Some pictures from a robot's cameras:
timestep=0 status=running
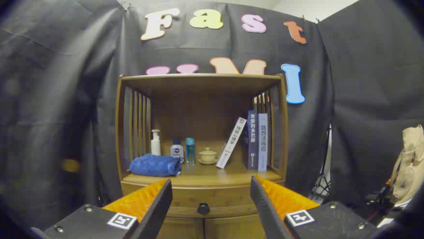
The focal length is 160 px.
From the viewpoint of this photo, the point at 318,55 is 41.5 inches away.
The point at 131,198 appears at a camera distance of 3.7 inches.
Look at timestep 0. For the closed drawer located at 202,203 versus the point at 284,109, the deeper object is the point at 284,109.
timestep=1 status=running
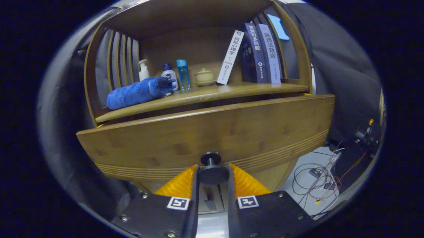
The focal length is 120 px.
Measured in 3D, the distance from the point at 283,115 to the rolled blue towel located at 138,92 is 11.7 inches.
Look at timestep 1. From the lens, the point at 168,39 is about 17.0 inches away.
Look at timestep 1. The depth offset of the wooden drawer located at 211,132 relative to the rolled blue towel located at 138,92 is -3.4 inches.
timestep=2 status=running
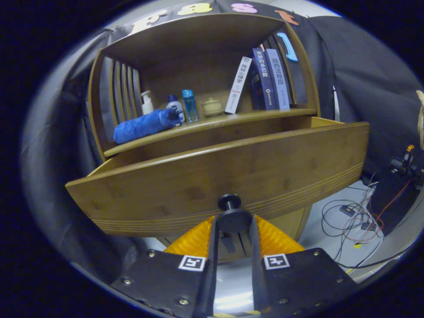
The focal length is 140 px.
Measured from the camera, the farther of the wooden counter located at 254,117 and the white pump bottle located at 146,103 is the white pump bottle.
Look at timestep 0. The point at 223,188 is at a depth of 17.3 inches.
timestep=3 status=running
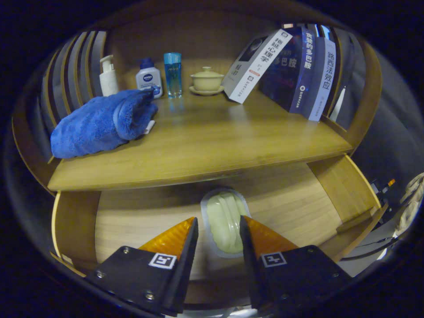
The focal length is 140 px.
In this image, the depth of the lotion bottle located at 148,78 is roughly 11.0 inches.
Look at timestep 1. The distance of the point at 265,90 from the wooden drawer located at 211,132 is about 5.8 inches.
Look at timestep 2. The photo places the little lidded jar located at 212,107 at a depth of 19.8 inches.
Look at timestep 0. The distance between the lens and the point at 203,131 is 32.7 inches.
